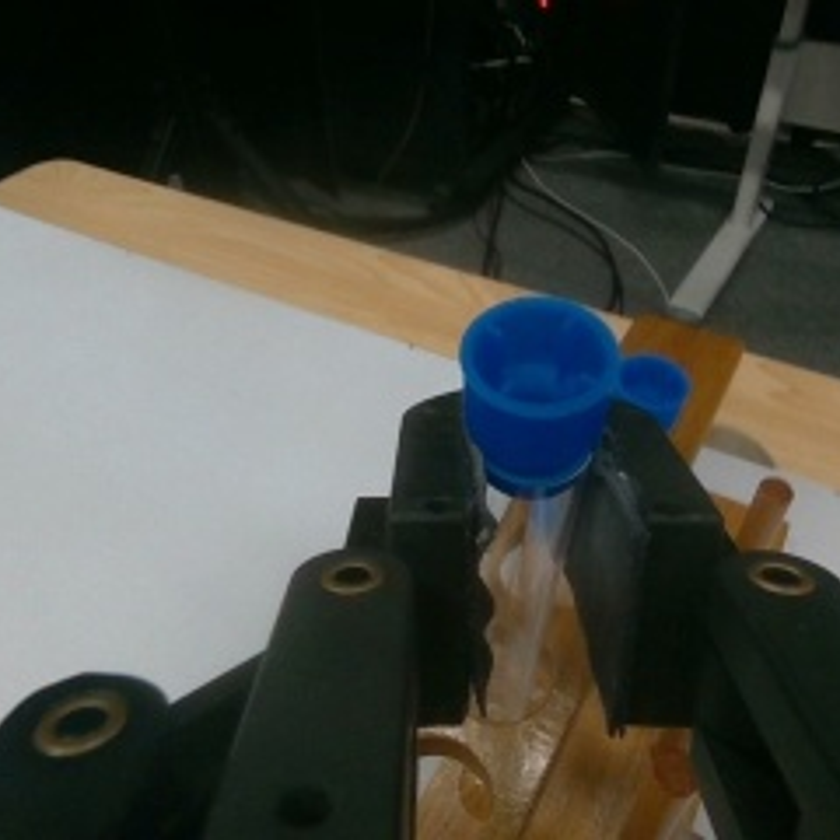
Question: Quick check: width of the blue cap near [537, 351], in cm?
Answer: Somewhere near 1.3 cm.

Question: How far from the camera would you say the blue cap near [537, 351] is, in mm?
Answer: It's about 72 mm away.

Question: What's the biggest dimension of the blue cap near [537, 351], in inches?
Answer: I'd say 0.7 in.

